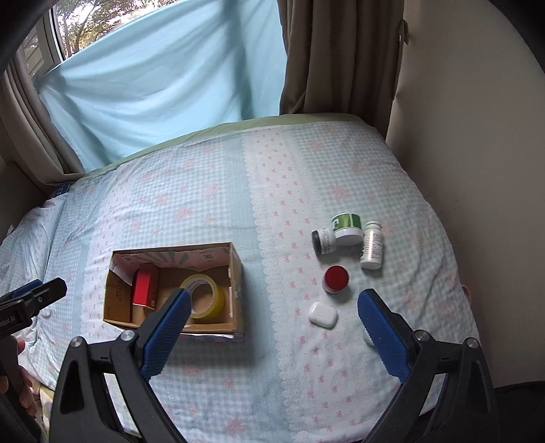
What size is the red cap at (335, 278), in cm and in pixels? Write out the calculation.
Physical size ≈ 5.2 cm
Opposite edges: (327, 287), (345, 269)
Size in pixels = √((345 − 327)² + (287 − 269)²) = 25 px
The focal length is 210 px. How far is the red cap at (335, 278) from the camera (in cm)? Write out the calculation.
Distance from the camera = focal length × physical size / size in pixels = 210 × 5.2 / 25 = 43.7 cm
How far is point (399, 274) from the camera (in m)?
0.421
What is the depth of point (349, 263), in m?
0.455
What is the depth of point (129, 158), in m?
0.729
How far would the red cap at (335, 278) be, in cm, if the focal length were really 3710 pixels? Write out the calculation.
Distance from the camera = focal length × physical size / size in pixels = 3710 × 5.2 / 25 = 771.7 cm
